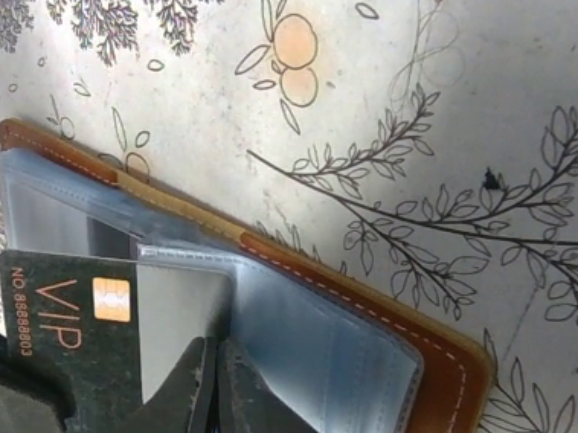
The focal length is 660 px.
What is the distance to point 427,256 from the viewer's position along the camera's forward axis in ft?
0.381

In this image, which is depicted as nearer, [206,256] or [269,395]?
[269,395]

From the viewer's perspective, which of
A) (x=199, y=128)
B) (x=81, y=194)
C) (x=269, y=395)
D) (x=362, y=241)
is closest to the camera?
(x=269, y=395)

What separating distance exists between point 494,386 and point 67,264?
0.313ft

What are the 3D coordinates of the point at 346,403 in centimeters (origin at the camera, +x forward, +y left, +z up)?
(13.3, -1.1, -3.8)

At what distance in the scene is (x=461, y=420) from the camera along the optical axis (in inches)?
4.68

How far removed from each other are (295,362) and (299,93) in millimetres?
56

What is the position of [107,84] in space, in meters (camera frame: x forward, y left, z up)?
(0.163, 0.045, 0.033)

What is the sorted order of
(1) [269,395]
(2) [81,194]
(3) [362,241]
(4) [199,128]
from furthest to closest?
(2) [81,194] → (4) [199,128] → (3) [362,241] → (1) [269,395]

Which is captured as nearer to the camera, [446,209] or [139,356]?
[446,209]

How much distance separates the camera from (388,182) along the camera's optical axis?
0.118m

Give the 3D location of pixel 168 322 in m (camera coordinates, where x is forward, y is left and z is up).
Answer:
(0.151, 0.028, -0.025)

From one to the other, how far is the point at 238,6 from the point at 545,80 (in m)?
0.059

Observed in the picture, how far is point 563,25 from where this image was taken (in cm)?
9.3

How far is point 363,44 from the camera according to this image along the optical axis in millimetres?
113

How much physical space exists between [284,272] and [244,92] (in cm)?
3.7

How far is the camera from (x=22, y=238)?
0.195 metres

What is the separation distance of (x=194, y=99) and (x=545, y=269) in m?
0.079

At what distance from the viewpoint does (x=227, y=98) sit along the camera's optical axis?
0.137m

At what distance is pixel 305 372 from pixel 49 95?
0.353 ft

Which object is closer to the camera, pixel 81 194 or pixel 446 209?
pixel 446 209

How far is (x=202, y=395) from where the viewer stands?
0.102 m

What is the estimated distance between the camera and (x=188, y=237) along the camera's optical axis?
0.150 m
